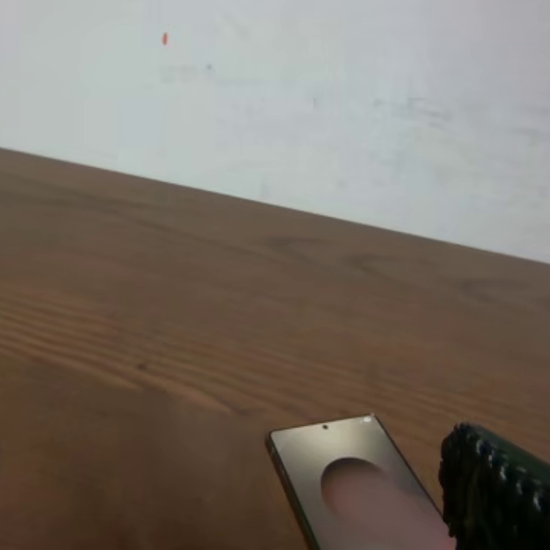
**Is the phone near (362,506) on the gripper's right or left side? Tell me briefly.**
right

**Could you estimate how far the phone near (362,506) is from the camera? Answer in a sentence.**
I'd say 0.266 m.

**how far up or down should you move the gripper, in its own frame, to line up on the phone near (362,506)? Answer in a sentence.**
You'd move 0.157 m down.

